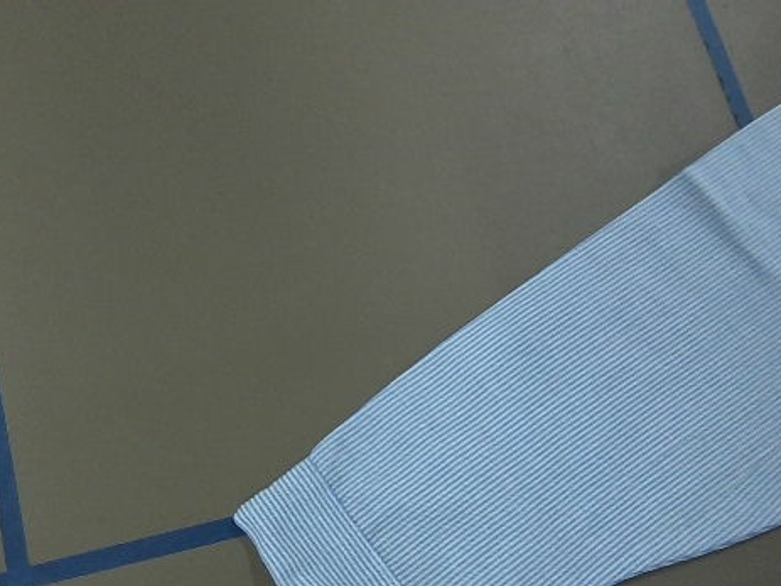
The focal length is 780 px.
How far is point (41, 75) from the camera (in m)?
0.401
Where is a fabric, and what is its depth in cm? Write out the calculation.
Location: (672, 396)
Edge pixels: (549, 268), (741, 540)
Span in the image = sqrt((741 - 549)^2 + (540 - 268)^2) = 333 px
Actual span: about 15.6 cm
Distance = focal length * actual span / span in the image = 780 * 15.6 / 333 = 36.5 cm
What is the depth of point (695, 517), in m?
0.364
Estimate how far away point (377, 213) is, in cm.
39.1
